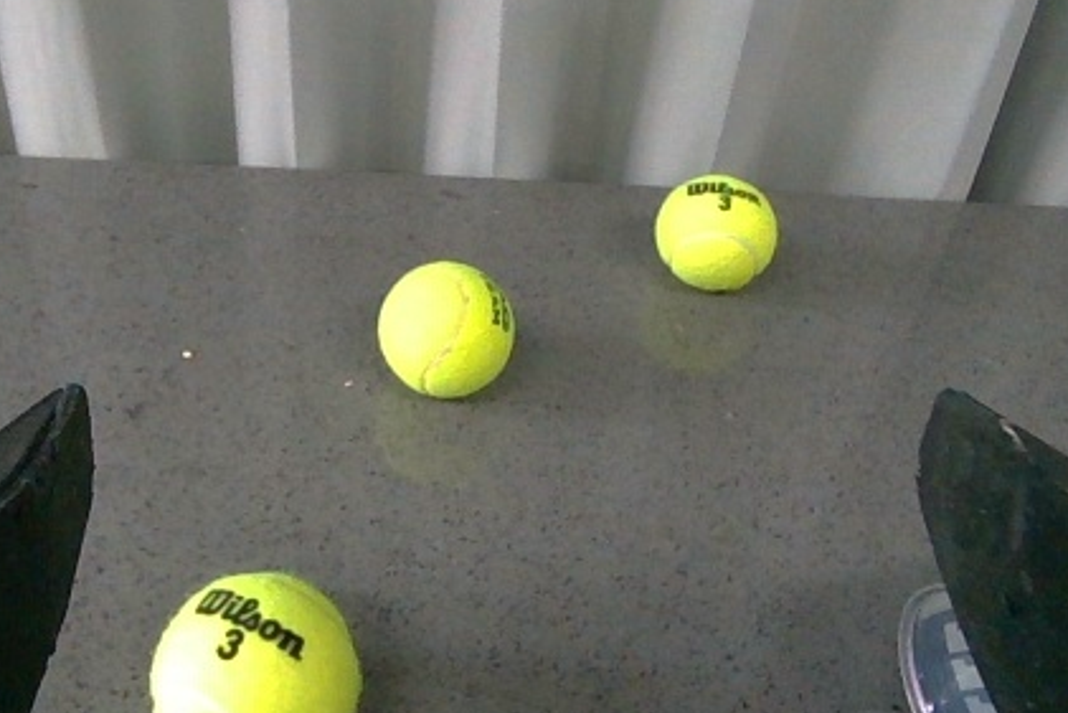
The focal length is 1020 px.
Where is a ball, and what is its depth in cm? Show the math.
Pixel: (257, 666)
Endpoints: (154, 704), (357, 663)
Size in pixels = √((357 - 154)² + (704 - 663)²) = 207 px
Physical size ≈ 6.6 cm
Distance from the camera = focal length · physical size / size in pixels = 1020 · 6.6 / 207 = 32.5 cm
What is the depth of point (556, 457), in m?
0.48
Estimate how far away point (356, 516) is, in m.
0.44
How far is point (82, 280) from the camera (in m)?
0.58
